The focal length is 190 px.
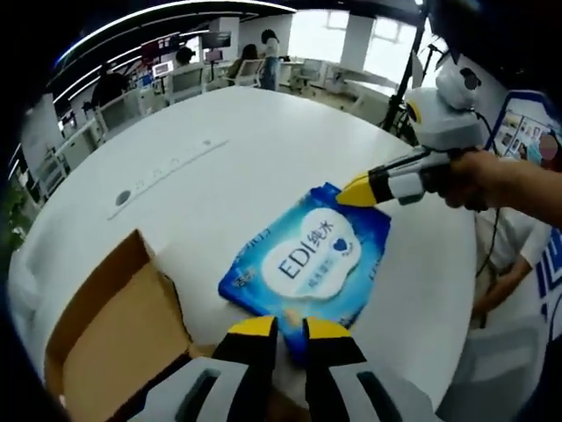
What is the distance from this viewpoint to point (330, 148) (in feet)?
1.203

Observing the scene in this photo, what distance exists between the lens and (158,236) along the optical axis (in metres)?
0.209

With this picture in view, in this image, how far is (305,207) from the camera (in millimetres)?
205

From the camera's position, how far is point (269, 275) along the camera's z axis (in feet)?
0.526

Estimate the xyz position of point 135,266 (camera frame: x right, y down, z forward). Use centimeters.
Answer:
(-18.2, 4.2, 16.0)

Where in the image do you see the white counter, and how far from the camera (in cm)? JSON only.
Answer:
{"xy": [219, 167], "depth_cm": 29.8}

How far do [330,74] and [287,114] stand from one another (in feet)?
13.408

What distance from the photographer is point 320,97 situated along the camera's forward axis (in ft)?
10.007

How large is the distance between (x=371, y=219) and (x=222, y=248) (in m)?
0.180

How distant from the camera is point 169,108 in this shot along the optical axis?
548 mm

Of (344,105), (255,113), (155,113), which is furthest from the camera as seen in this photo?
(344,105)

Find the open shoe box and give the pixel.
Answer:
[114,343]

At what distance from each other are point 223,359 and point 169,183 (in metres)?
0.309

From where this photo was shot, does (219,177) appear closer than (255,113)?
Yes

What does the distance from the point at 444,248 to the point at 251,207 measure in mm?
328

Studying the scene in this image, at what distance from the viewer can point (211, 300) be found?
174mm

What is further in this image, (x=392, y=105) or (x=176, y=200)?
(x=392, y=105)

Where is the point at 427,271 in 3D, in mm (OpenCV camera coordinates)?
(199, 58, 215)

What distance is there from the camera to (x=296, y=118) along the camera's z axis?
0.455 metres

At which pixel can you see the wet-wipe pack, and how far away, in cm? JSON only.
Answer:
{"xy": [309, 262], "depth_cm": 16.9}
